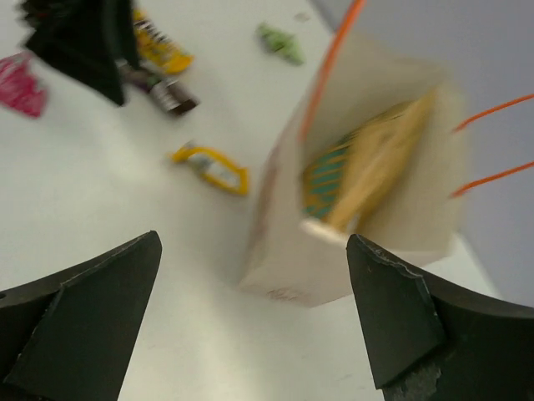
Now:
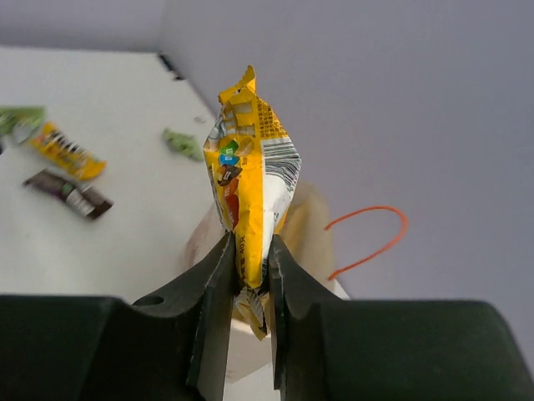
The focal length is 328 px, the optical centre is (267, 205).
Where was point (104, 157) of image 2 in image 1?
[193, 50]
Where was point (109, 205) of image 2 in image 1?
[195, 103]
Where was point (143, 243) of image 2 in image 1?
[227, 146]
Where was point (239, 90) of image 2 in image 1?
moved
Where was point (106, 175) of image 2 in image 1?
[193, 70]
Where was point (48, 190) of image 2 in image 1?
[134, 81]
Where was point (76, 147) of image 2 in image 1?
[163, 37]
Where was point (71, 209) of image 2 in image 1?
[155, 103]
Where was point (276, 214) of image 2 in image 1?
moved
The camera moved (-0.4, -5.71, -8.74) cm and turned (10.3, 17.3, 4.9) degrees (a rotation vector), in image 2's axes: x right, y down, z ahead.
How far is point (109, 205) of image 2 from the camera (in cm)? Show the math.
Match in image 1: (195, 103)
Lens distortion: small
Without the rotation = (195, 103) rotated by (-10.3, -17.3, -4.9) degrees = (78, 168)
Disparity in y = 168 − 205 = -37 px
Pixels from centre = 168 − 205 = -37 px
Depth = (focal length × move down − pixels from centre × move ahead) / disparity = (328 × (-5.71) − (-37) × (-8.74)) / (-37) = (-1872.88 − 323.38) / (-37) = -2196.26 / (-37) = 59.4 cm
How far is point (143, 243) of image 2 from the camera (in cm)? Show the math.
Match in image 1: (227, 146)
Lens distortion: small
Without the rotation = (227, 146) rotated by (-10.3, -17.3, -4.9) degrees = (118, 212)
Disparity in y = 212 − 243 = -31 px
Pixels from centre = 212 − 205 = 7 px
Depth = (focal length × move down − pixels from centre × move ahead) / disparity = (328 × (-5.71) − 7 × (-8.74)) / (-31) = (-1872.88 − (-61.18)) / (-31) = -1811.7 / (-31) = 58.4 cm
